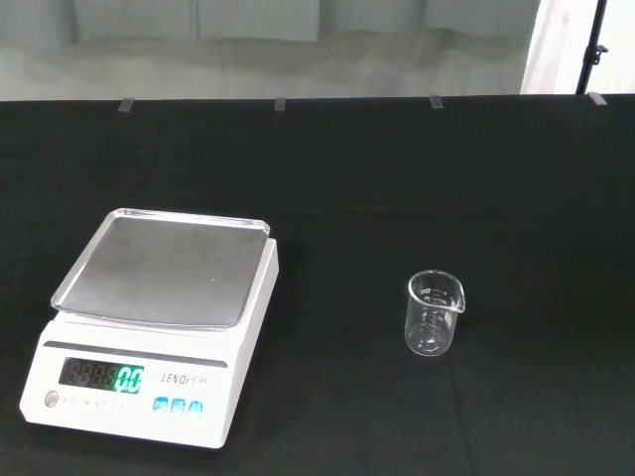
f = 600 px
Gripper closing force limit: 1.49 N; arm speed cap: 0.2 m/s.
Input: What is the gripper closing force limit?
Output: 1.49 N
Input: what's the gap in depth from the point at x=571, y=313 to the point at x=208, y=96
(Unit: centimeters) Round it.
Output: 71 cm.
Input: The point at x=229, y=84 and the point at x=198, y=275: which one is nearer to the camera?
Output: The point at x=198, y=275.
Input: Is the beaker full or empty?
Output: The beaker looks empty.
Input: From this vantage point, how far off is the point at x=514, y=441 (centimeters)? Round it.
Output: 55 cm.
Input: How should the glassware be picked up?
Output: Grip it gently around its sides, since glass can crack or slip if squeezed too hard.
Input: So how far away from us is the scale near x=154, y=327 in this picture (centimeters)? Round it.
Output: 57 cm.
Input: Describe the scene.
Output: A white digital scale with a metal pan sits on the left of a black-covered table, and a small clear glass beaker stands to its right. Pieces of tape run along the far edge of the table, with a pale grey curtain or sheet behind it.
